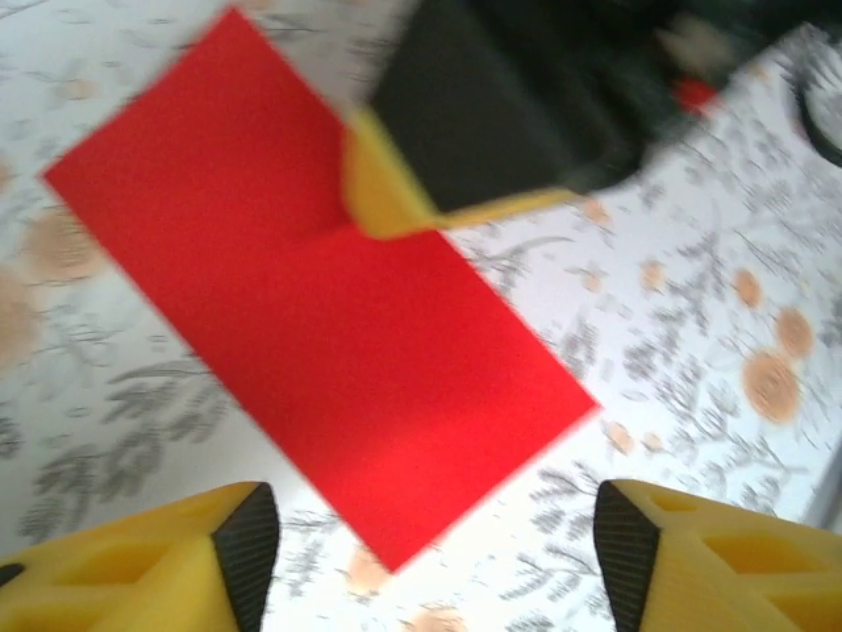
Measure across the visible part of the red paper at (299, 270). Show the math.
True size ≈ 20.3 cm
Edge pixels: (144, 95), (492, 487)
Apparent size = √((492 − 144)² + (487 − 95)²) = 524 px
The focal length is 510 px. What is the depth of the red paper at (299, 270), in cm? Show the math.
Depth = focal length × true size / apparent size = 510 × 20.3 / 524 = 19.8 cm
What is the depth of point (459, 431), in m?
0.198
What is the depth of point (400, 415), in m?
0.198
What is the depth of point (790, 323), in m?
0.294
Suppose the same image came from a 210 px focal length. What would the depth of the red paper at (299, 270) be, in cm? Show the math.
Depth = focal length × true size / apparent size = 210 × 20.3 / 524 = 8.1 cm
